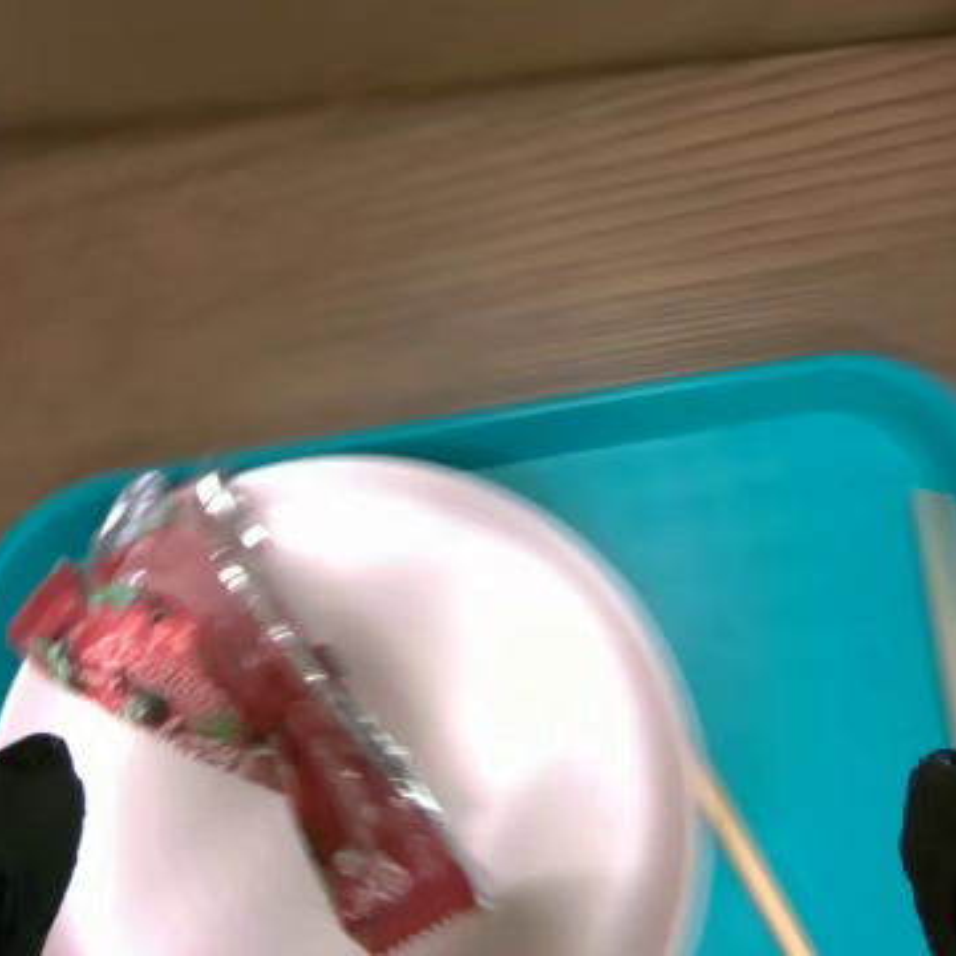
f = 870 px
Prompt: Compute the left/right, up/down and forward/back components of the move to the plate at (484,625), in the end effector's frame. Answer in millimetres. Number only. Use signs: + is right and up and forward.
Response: [-3, -66, +122]

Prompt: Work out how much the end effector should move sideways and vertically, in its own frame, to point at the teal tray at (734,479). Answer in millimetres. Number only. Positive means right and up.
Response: [+71, -41]

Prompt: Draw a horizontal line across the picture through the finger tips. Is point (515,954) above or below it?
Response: below

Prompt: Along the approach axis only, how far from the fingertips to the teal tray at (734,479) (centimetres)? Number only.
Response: 16.0

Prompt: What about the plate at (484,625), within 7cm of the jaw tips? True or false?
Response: false

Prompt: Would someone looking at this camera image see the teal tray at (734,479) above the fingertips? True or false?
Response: true

